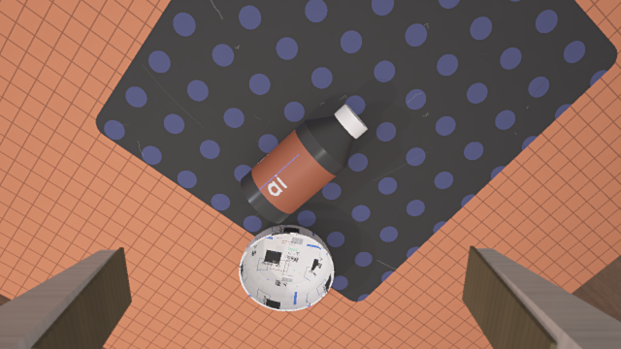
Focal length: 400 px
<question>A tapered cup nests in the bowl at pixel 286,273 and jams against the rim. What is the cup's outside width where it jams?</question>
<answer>93 millimetres</answer>
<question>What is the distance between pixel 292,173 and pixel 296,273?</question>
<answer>148 millimetres</answer>
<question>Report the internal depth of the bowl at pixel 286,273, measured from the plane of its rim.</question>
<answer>32 millimetres</answer>
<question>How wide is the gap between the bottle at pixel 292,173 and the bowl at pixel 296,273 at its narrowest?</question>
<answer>9 millimetres</answer>
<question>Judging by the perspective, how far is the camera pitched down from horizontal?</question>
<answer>68 deg</answer>
